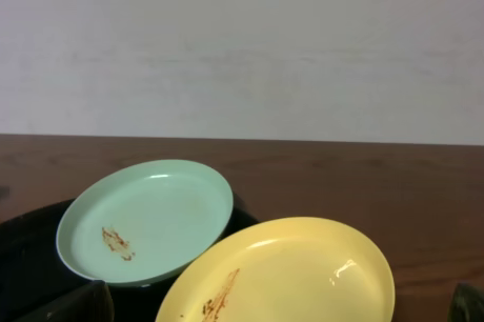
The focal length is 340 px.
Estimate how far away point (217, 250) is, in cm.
31.9
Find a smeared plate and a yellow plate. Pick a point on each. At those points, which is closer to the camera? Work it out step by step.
Smeared plate: pixel (146, 219), depth ≈ 40.1 cm
Yellow plate: pixel (277, 306), depth ≈ 27.6 cm
Depths: 27.6 < 40.1
Answer: yellow plate
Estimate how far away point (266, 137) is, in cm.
60.6
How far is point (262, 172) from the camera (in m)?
0.52
